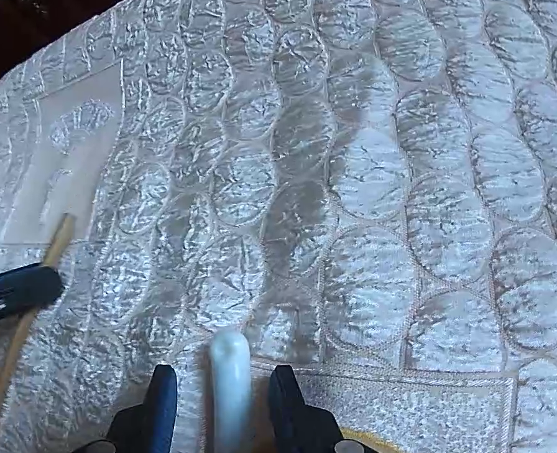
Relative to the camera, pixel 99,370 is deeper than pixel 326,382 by 3.3 cm.
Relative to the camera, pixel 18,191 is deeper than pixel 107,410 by 11.7 cm.
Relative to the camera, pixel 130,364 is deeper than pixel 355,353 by 2.6 cm.
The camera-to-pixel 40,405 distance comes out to 14.6 cm.
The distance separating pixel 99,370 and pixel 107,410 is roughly 2.0 cm.
